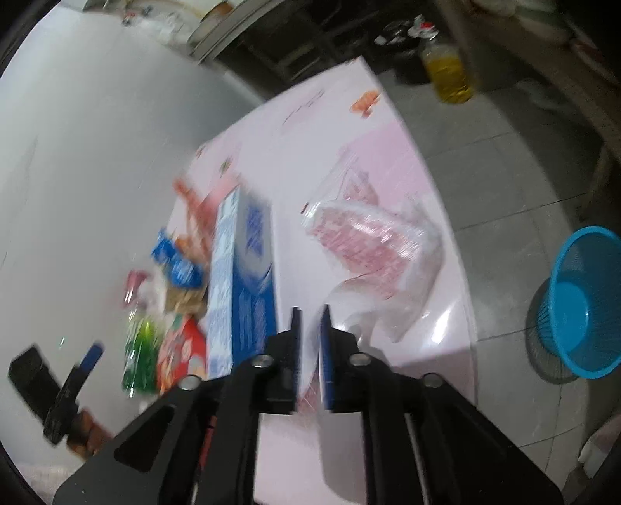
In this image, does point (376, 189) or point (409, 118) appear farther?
point (409, 118)

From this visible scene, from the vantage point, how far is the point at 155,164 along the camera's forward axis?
1.876 ft

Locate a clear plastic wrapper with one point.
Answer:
(373,249)

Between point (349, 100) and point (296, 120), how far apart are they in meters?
0.095

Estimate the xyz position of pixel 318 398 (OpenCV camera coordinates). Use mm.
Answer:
(7, 99, 145)

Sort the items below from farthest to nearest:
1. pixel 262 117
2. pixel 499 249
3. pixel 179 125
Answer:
pixel 179 125
pixel 499 249
pixel 262 117

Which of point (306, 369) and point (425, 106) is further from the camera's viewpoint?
point (425, 106)

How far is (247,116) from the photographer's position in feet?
1.592

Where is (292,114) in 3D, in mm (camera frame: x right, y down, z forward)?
(-25, -227, 335)

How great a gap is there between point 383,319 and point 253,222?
156 mm

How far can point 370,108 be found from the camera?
0.739 feet

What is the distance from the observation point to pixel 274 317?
0.646ft

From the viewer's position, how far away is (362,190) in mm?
190

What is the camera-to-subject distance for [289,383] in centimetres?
7.2

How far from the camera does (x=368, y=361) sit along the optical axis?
0.075 m

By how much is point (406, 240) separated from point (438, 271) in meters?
0.029

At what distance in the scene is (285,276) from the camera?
0.692ft
